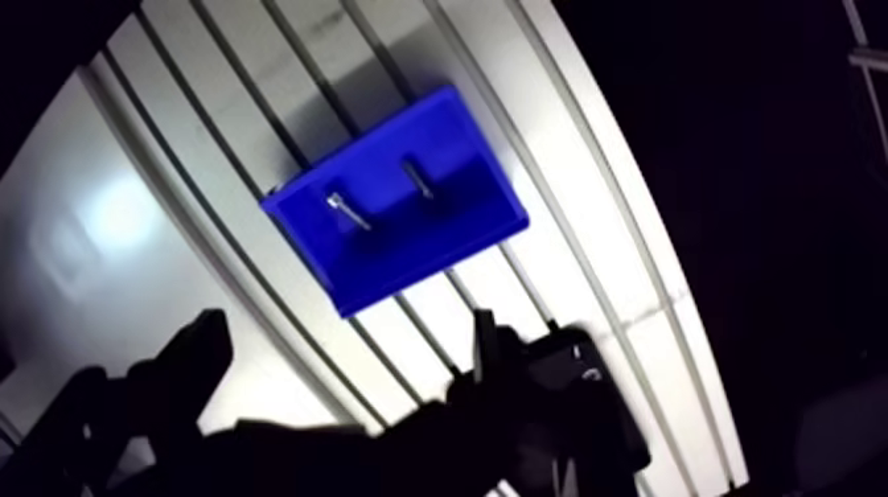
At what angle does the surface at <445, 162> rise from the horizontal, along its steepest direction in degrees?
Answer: 0
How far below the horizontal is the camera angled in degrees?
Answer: 66
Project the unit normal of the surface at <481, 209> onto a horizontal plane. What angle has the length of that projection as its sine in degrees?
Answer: 80
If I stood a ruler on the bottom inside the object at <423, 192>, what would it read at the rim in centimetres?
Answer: 7.1
